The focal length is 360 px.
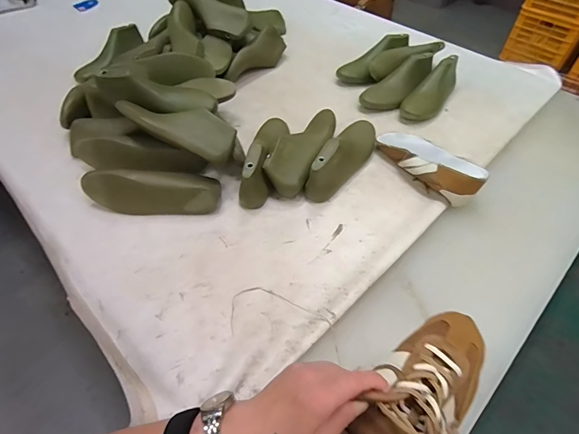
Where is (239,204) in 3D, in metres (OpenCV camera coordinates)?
(-0.108, -0.027, 0.776)

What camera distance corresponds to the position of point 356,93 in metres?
1.048

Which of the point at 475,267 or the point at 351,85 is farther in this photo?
the point at 351,85

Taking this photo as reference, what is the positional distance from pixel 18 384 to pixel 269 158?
127.1 cm

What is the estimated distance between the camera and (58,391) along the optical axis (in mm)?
1259

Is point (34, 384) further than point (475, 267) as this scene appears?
Yes

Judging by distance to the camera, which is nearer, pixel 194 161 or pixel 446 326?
pixel 446 326

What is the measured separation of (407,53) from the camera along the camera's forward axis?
1.053m

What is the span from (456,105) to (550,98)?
10.84 inches

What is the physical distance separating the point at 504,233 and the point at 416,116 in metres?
0.402

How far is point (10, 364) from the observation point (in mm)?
1316

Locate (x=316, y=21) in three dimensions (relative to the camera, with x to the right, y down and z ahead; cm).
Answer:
(10.3, -73.8, 136.8)

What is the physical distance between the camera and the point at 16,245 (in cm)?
146.0

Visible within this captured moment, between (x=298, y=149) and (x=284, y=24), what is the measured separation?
2.521ft

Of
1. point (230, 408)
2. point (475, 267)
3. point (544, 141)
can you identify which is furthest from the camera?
point (544, 141)

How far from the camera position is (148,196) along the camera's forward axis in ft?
2.418

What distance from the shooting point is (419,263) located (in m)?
0.679

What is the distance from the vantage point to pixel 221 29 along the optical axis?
1.100 meters

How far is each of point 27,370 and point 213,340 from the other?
1.147 m

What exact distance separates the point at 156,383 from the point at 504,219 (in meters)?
0.714

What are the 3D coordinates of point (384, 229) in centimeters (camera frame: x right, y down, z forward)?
(19.1, 2.6, 72.7)

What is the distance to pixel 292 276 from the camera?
2.179ft

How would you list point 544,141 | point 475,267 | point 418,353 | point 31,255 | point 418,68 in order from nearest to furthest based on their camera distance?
point 418,353 → point 475,267 → point 544,141 → point 418,68 → point 31,255
